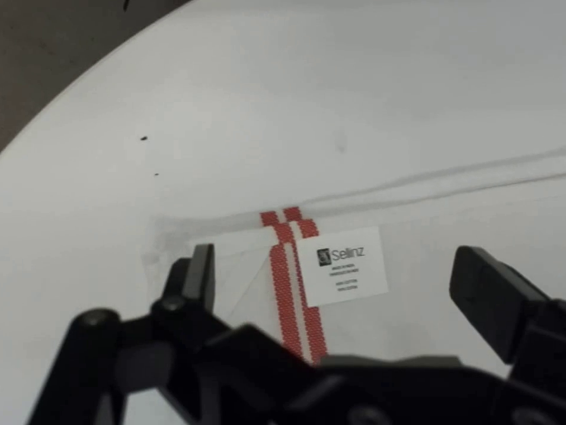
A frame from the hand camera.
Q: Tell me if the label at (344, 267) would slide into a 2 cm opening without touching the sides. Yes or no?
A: no
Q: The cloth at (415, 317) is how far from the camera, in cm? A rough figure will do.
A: 27 cm
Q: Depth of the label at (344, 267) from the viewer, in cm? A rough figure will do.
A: 26 cm
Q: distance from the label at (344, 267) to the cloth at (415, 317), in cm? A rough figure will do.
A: 5 cm
